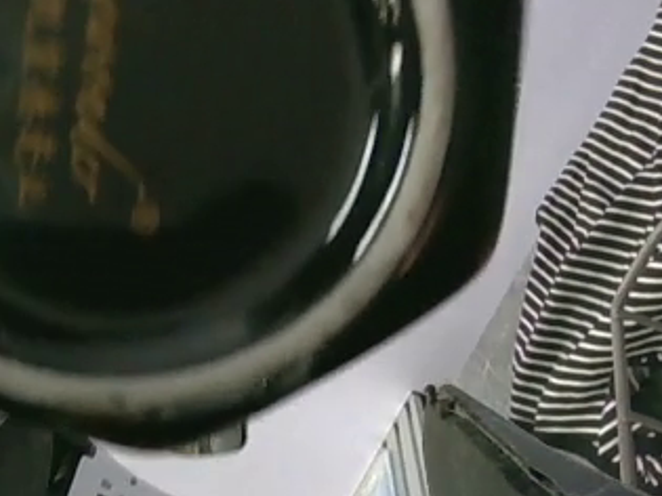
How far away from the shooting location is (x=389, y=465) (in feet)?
2.951

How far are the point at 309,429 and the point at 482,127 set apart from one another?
0.912m

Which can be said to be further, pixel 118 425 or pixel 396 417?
pixel 396 417

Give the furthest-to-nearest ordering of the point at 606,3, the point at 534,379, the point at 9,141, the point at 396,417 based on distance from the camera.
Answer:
the point at 396,417, the point at 606,3, the point at 534,379, the point at 9,141

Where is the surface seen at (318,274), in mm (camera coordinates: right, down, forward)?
(-1, 2, 64)

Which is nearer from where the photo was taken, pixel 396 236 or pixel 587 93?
pixel 396 236

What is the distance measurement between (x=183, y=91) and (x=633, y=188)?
1.893ft

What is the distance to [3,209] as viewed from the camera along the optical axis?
60 mm

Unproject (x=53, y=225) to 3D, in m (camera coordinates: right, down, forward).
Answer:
(-0.021, -0.002, 0.062)

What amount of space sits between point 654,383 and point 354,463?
522 mm

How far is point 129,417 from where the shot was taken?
0.212 ft

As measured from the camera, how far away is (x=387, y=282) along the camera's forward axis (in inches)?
2.50

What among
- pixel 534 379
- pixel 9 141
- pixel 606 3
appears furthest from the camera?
pixel 606 3

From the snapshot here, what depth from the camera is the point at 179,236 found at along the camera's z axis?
64mm

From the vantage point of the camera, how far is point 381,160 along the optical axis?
0.204 feet

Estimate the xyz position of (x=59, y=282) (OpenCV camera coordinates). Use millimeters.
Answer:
(-21, 3, 63)

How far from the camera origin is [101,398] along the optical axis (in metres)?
0.063

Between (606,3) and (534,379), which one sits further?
(606,3)

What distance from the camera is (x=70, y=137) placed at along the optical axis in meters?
0.061

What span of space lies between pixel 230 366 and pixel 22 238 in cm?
1.9

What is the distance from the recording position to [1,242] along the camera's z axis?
0.061 meters
